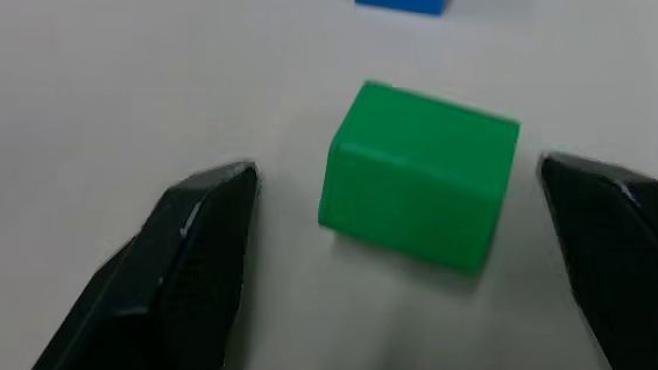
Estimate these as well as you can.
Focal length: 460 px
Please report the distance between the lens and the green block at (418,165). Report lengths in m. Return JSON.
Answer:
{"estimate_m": 0.076}
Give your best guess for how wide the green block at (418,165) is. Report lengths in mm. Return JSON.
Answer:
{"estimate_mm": 30}
